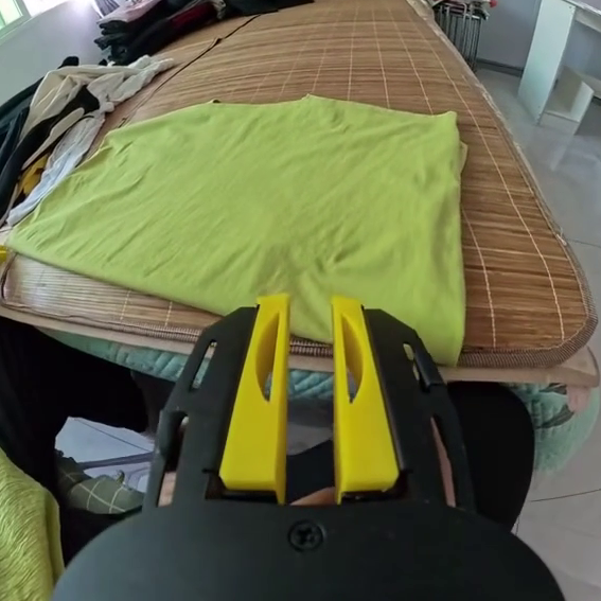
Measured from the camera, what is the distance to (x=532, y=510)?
1.672 ft

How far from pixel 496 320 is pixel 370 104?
399mm

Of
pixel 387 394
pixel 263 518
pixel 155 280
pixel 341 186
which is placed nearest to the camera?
pixel 263 518

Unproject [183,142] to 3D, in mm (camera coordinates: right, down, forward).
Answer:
(-189, -253, 419)

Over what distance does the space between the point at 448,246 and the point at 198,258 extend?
0.704 feet

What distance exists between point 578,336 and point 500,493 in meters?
0.14

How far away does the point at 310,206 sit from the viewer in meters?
0.28

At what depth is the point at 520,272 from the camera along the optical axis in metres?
0.21

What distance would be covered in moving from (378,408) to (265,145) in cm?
38.7

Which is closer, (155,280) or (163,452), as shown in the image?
(163,452)

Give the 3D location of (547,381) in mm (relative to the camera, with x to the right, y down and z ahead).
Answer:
(194, 62, 177)

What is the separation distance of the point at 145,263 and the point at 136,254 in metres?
0.02

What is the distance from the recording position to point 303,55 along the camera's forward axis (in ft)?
1.90

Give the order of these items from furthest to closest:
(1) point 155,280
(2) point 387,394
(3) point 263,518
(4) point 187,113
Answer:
(4) point 187,113
(1) point 155,280
(2) point 387,394
(3) point 263,518

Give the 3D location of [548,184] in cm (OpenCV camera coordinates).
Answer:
(110.5, -53.2, 98.4)

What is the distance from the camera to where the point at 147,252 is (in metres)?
0.28

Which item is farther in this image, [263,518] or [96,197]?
[96,197]

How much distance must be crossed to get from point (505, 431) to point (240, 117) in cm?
52.7

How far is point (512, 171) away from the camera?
293mm

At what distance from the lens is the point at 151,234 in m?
0.29

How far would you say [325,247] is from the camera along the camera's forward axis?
0.24 m

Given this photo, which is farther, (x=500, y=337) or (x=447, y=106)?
(x=447, y=106)

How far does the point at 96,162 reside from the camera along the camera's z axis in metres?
0.45
